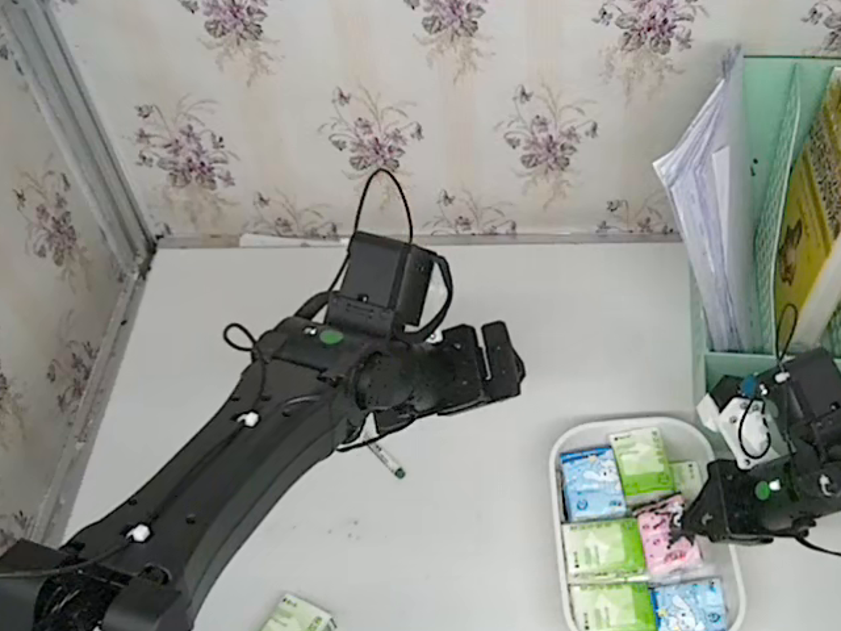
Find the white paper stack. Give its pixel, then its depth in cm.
(704, 168), 89.3 cm
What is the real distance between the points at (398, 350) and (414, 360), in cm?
2.0
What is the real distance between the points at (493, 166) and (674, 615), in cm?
58.8
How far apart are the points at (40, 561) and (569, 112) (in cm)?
81.6
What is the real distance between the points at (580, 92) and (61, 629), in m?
0.812
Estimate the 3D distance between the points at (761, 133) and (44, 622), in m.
0.865
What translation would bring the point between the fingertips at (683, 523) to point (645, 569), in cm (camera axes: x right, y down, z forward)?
-3.6, 4.1, -0.7
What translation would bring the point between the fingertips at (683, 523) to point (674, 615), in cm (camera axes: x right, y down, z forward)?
-1.0, 8.1, -1.6
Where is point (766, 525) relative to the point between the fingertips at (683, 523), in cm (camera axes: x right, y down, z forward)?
5.7, -1.9, -9.8
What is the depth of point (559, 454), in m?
0.957
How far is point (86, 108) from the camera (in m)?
1.093
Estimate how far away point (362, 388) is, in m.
0.623
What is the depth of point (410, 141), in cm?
116.3
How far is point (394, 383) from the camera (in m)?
0.673
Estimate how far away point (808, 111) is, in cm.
107.1
